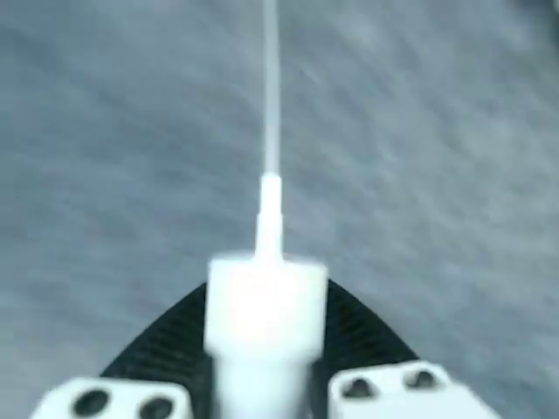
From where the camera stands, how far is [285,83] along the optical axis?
0.430 feet

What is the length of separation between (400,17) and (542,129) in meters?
0.056

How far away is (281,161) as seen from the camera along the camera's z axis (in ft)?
0.462

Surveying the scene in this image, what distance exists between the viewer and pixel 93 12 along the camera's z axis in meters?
0.134

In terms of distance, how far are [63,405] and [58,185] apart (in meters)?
0.115

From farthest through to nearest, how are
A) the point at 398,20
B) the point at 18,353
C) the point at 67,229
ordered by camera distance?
the point at 18,353, the point at 67,229, the point at 398,20

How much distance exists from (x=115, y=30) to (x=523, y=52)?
12.9 centimetres

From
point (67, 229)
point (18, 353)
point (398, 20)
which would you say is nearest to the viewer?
point (398, 20)

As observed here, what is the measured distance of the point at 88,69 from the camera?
0.466ft

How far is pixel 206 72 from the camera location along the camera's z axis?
0.135 meters

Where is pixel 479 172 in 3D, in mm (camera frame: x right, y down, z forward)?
(65, -12, 129)

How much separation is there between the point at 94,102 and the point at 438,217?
0.429 ft

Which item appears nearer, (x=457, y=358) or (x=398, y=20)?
(x=398, y=20)

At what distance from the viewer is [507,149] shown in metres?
0.125

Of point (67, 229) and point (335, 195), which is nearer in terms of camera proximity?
point (335, 195)

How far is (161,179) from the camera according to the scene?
15.3cm

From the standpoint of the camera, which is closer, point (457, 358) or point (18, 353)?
point (457, 358)

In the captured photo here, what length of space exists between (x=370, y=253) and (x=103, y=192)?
0.108m

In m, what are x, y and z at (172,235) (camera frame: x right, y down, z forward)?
(-0.044, 0.011, 0.161)

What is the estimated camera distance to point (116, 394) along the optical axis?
7.4 centimetres

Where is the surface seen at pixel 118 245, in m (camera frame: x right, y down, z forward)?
(-0.068, 0.015, 0.168)

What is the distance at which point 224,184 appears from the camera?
5.85 inches

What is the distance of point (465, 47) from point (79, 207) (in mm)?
154
